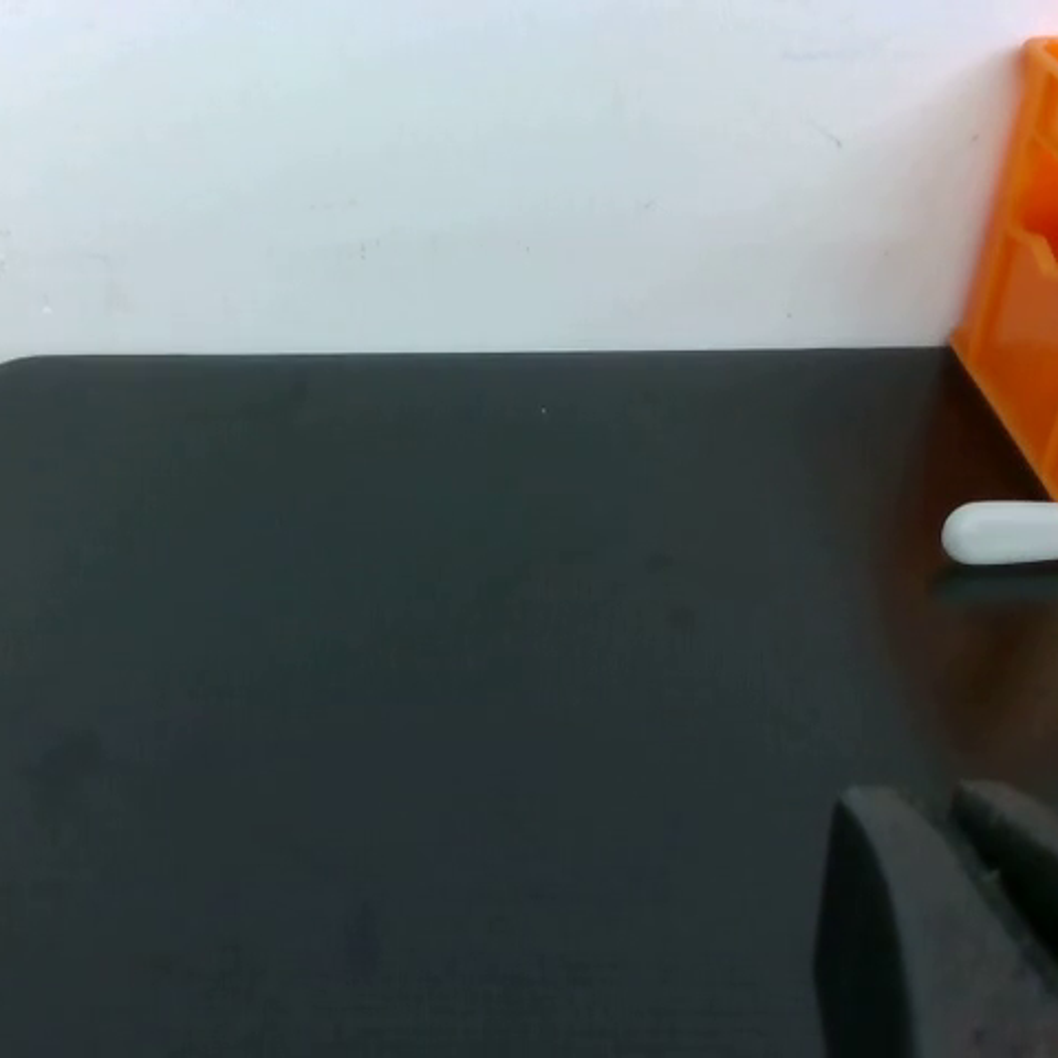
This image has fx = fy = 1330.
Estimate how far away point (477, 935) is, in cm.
33.9
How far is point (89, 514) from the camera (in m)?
0.478
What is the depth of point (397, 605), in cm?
43.8
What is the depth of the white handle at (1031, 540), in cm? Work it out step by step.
True size ≈ 1.9 cm
Opposite edges: (1031, 503), (1031, 560)
Size in the image = 560 - 503 = 57 px
Distance from the camera = focal length × true size / size in the image = 1330 × 1.9 / 57 = 44.3 cm
